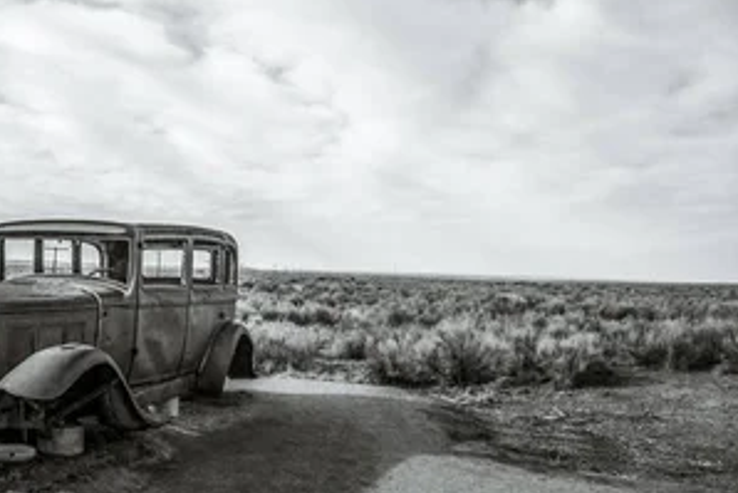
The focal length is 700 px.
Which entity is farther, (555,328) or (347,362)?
(555,328)

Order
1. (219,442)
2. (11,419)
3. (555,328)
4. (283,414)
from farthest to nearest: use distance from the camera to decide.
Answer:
(555,328) → (283,414) → (219,442) → (11,419)

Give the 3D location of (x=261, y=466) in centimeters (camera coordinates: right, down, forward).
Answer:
(-98, 199, 609)

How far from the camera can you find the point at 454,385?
11.4 metres

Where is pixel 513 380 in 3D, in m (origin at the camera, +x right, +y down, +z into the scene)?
(2.20, 2.17, 11.66)

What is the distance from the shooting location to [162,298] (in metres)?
7.24

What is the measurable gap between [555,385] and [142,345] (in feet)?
22.4

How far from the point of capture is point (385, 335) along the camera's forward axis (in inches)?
608

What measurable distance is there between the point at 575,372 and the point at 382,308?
1140 cm

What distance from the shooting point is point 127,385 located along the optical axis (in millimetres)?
6309

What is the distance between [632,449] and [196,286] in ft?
16.5

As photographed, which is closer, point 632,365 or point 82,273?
point 82,273

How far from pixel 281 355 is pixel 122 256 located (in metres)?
6.30

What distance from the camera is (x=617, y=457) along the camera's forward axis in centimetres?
753

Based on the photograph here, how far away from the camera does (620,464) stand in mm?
7241

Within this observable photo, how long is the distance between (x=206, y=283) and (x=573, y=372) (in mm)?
6145

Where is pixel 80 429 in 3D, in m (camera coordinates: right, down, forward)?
(-2.51, 1.61, 5.64)

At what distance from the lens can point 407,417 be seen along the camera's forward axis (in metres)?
8.61

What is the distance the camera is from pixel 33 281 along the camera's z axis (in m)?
6.78

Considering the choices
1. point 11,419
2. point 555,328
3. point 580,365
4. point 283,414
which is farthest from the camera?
point 555,328

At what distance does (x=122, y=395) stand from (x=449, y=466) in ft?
10.2

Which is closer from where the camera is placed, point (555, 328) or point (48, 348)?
point (48, 348)

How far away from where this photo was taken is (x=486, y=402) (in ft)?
33.5
